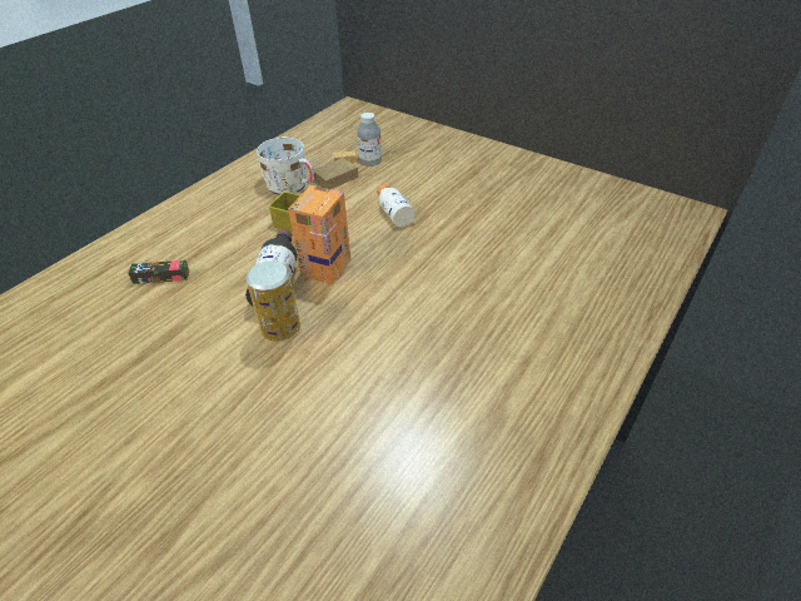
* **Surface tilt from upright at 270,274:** 90°
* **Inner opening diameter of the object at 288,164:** 0.097 metres
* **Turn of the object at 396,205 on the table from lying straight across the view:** 66°
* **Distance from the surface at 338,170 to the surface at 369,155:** 0.092 metres
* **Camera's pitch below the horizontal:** 44°
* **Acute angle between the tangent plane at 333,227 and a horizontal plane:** 90°
